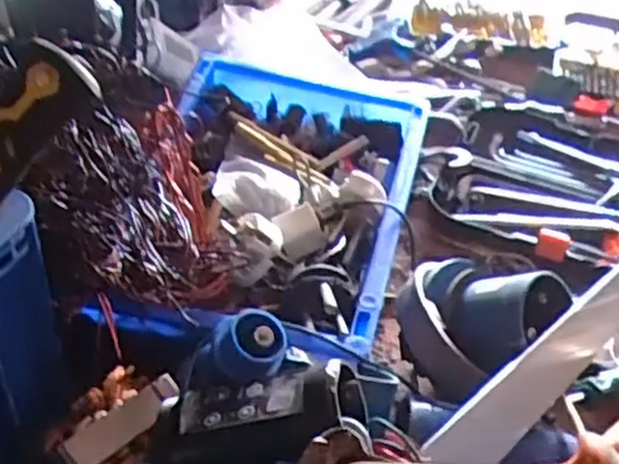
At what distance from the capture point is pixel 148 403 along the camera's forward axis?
433 millimetres

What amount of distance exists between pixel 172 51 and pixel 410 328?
0.330 metres

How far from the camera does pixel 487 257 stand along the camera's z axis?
2.206ft

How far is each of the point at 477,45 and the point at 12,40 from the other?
575 mm

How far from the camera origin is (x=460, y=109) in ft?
2.810

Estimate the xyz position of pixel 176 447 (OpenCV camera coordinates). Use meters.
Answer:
(-0.070, 0.112, 0.398)

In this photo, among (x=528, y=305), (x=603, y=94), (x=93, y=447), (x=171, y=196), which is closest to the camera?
(x=93, y=447)

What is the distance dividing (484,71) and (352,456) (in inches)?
31.34

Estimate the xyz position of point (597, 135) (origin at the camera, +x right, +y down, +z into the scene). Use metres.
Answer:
(0.309, -0.103, 0.815)

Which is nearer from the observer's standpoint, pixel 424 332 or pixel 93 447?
pixel 93 447

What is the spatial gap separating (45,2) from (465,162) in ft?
1.831

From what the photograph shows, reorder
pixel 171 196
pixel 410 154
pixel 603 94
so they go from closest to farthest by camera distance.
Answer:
pixel 171 196, pixel 410 154, pixel 603 94

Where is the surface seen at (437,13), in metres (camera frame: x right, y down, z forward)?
(0.189, -0.324, 1.124)

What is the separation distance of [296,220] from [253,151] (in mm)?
109

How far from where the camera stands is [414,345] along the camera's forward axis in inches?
20.49

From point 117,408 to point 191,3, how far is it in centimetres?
57.0

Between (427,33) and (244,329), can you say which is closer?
(244,329)

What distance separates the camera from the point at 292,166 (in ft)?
2.106

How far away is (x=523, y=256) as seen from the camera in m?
0.667

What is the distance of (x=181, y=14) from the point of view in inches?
33.06

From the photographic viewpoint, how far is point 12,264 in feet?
1.276

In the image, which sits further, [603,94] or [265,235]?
[603,94]

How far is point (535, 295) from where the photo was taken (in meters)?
0.500
